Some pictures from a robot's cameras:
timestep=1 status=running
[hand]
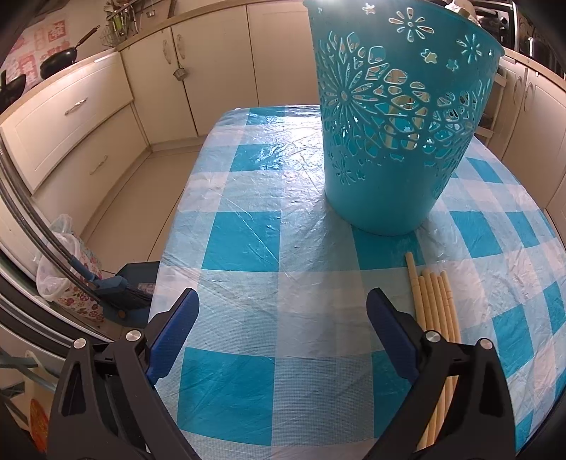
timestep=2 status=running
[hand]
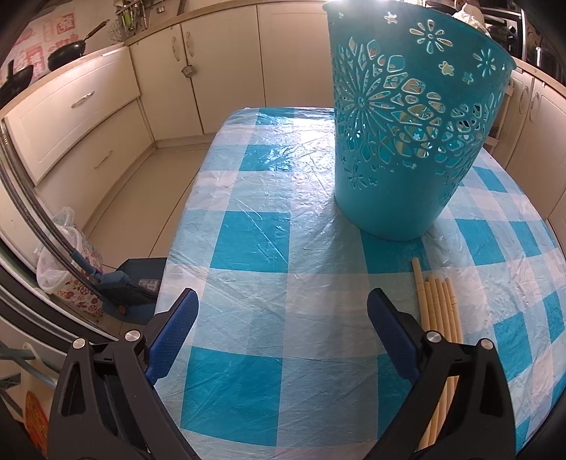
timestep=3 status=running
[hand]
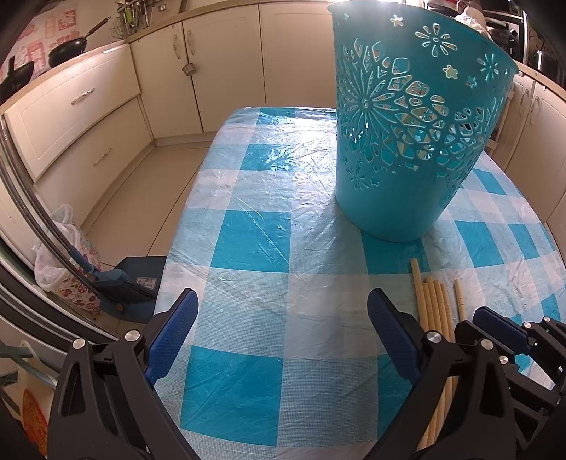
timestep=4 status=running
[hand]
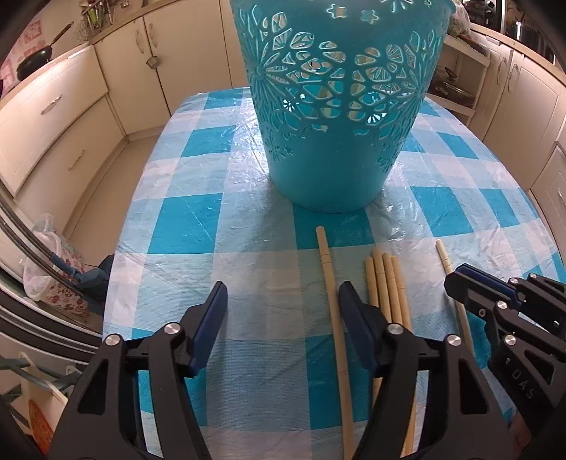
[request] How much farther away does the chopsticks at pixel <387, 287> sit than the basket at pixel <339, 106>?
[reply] 0.038 metres
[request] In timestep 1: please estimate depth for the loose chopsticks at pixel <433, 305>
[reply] 0.112 metres
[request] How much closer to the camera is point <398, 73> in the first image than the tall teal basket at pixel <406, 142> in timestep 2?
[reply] 0.026 metres
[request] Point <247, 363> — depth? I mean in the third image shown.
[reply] 0.105 metres
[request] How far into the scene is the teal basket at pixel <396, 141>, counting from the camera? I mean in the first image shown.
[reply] 0.093 metres
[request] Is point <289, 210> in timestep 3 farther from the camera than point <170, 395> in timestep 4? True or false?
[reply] True
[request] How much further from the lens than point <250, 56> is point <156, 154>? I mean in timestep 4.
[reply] 0.125 metres
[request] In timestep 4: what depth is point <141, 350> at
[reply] 0.062 metres
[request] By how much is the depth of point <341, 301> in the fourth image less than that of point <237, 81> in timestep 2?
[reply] 0.715 metres
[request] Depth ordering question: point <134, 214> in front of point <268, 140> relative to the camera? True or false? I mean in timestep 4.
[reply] False
